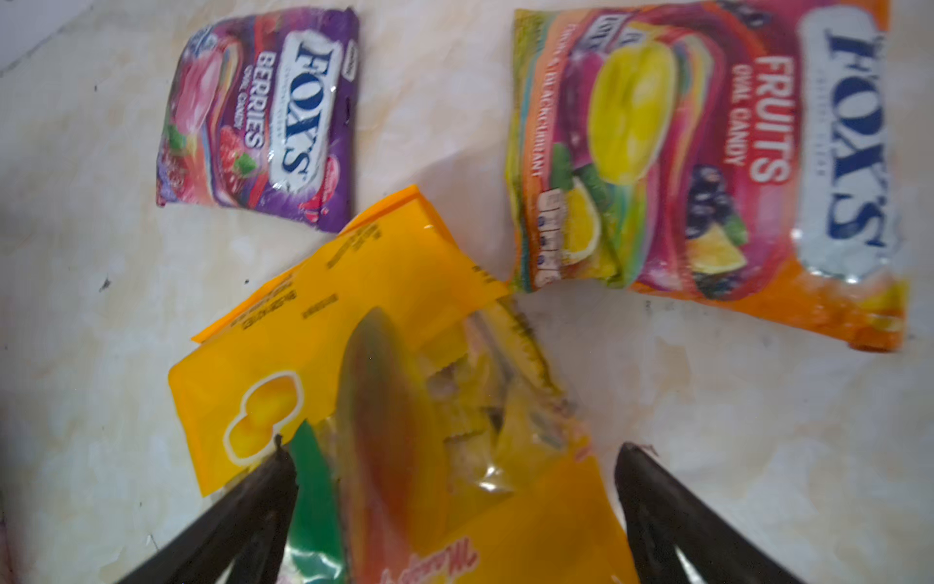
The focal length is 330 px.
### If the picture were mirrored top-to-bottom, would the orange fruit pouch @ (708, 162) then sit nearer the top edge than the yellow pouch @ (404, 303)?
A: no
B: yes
A

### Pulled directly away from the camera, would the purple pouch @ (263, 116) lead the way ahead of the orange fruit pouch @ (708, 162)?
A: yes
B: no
A

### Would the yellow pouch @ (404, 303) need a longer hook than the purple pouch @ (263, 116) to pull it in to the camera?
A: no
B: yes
A

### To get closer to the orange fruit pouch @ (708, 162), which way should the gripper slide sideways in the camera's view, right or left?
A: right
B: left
A

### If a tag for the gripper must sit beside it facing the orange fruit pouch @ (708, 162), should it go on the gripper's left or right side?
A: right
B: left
A

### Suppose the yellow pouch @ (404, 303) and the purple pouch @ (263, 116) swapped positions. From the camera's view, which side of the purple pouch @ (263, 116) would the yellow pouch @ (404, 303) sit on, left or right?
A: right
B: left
B

